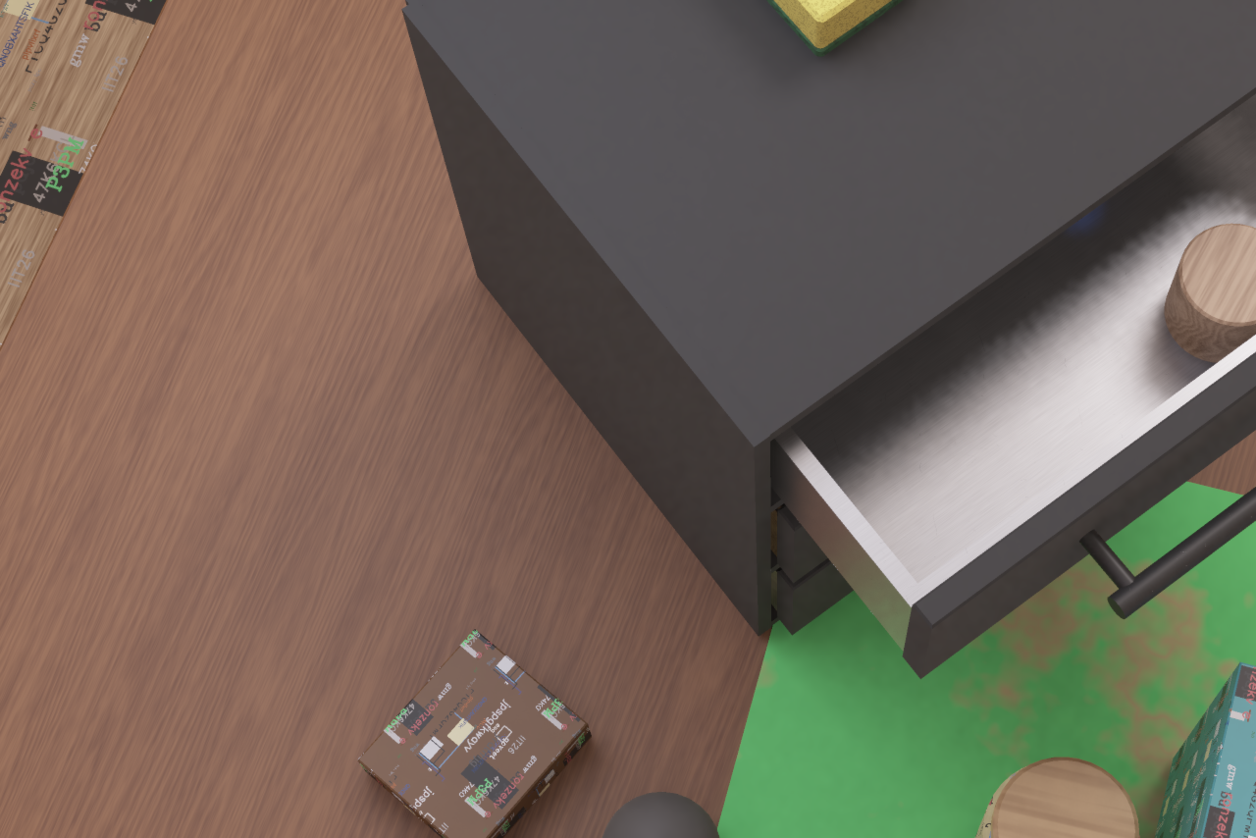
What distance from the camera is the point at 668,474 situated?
1164mm

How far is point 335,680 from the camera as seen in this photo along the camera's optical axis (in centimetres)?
123.1

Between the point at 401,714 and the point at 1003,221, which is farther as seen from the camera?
the point at 401,714

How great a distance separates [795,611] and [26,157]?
1.427m

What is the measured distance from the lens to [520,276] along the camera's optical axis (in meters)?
1.184

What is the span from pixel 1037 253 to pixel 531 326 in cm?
28.2

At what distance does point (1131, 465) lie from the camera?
0.962 meters

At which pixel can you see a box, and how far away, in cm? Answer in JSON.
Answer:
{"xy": [475, 744], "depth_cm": 118.6}

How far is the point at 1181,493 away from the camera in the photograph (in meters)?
1.238

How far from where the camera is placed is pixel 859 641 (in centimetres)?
122.2

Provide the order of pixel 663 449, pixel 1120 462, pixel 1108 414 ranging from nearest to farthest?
pixel 1120 462, pixel 1108 414, pixel 663 449

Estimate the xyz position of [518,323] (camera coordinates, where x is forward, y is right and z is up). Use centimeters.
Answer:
(127.6, -5.6, 4.9)

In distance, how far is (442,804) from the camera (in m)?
1.177

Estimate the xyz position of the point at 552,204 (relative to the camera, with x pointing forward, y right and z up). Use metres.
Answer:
(1.012, -0.030, 0.087)

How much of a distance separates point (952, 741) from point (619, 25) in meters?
0.396

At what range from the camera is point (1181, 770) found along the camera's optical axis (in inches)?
44.74

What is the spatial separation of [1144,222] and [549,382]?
0.337 m

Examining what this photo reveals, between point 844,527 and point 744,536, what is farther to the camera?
point 744,536
